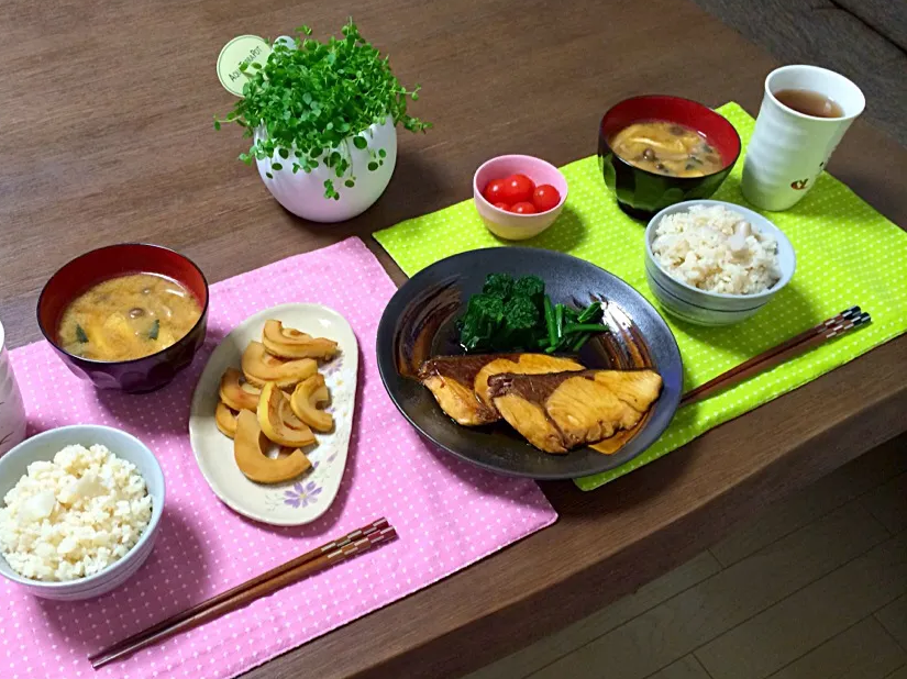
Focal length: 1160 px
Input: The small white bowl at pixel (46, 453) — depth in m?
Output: 0.758
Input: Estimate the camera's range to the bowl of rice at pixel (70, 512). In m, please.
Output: 0.716
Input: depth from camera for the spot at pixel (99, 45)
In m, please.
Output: 1.160
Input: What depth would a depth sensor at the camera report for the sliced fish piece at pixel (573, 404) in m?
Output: 0.804
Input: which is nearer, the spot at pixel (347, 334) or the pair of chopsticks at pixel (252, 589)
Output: pair of chopsticks at pixel (252, 589)
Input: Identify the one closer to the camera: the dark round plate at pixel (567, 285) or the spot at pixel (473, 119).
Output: dark round plate at pixel (567, 285)
